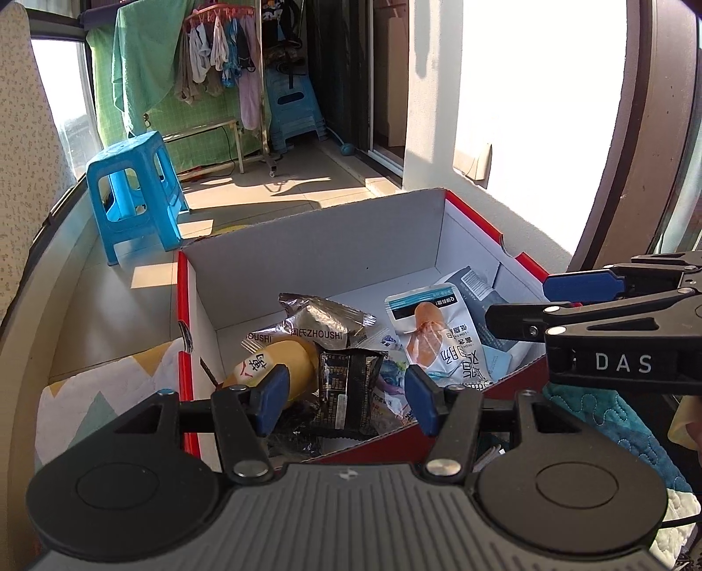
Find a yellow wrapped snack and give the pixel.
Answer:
(272, 362)

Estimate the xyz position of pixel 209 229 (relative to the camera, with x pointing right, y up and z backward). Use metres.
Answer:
(-0.576, 0.263, -1.277)

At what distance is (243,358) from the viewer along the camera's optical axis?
12.25 inches

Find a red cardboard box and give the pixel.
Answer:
[316,254]

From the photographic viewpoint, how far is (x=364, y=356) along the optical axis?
0.232 m

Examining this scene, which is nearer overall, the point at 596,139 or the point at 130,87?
the point at 596,139

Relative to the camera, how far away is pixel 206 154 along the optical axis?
65.01 inches

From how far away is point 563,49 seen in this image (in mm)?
407

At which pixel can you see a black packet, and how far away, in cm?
(346, 390), 22.2 cm

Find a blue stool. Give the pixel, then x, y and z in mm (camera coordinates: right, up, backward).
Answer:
[131,193], at (-1020, 465, -1261)

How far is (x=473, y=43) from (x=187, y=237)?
1231 millimetres

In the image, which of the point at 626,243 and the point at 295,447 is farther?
the point at 626,243

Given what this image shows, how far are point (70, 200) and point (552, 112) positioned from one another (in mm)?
1830

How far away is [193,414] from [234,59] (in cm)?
166.0

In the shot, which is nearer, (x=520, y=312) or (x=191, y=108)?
(x=520, y=312)

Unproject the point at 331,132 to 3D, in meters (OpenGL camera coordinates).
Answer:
(-0.095, 0.989, -1.874)

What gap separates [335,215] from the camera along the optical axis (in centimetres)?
30.7

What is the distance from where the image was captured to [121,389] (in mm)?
278

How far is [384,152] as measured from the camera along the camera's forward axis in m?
1.627

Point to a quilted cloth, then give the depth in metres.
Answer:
(96,395), 0.268 metres

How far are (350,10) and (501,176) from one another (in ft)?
4.136

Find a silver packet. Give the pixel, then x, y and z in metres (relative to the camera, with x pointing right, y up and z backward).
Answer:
(316,323), at (-0.027, -0.027, -0.286)

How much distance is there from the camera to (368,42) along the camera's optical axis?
129.1 centimetres
